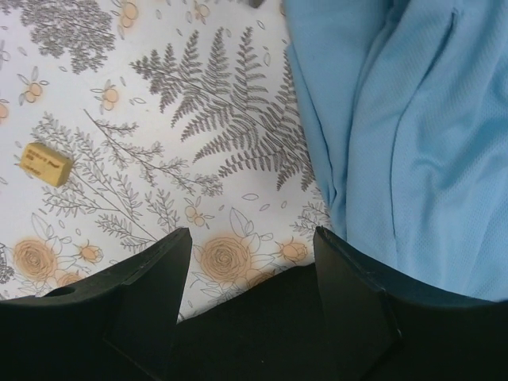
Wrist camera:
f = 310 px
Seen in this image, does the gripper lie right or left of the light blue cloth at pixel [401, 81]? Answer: Left
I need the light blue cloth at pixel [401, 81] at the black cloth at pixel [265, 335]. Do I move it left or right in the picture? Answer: Left
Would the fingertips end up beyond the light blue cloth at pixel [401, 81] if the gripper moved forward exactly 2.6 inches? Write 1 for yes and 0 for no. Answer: 0
